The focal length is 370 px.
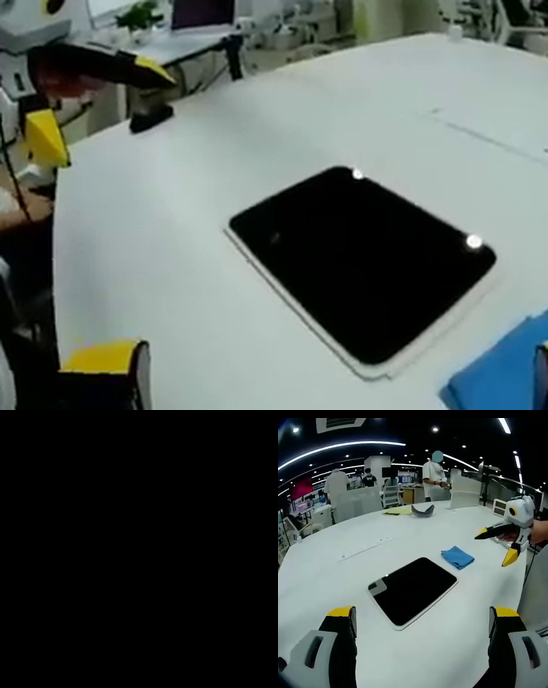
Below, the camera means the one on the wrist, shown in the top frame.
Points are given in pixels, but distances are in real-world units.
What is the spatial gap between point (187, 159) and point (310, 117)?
0.210 metres

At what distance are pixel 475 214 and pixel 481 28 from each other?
4.953 m

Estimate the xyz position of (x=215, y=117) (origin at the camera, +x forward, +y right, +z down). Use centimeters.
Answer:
(67.3, -11.4, -16.4)

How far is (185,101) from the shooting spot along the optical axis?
80.7 centimetres

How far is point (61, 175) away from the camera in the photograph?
61.5 centimetres

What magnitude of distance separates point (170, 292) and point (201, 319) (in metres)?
0.050

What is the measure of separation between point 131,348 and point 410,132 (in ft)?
1.572

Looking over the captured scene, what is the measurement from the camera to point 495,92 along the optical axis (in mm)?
569

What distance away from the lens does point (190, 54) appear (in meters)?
0.772

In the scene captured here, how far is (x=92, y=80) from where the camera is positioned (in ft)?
1.049

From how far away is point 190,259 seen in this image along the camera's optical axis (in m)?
0.357

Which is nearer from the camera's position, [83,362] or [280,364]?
[83,362]

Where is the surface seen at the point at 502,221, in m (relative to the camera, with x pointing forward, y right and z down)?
(0.307, 0.222, 0.019)

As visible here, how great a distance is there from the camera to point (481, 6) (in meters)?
3.320

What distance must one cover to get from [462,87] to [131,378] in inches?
28.10

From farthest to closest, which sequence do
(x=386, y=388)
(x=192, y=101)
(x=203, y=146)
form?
(x=192, y=101) > (x=203, y=146) > (x=386, y=388)

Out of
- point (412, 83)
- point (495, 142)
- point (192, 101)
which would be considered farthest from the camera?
point (192, 101)

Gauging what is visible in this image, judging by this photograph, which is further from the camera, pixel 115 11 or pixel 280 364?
pixel 115 11

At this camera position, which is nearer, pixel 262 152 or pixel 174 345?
pixel 174 345

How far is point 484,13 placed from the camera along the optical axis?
3.294 meters

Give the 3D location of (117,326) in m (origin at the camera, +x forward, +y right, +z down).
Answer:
(0.299, -0.147, 0.111)

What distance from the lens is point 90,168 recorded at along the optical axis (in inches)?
23.89

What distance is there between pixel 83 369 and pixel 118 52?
0.316 metres
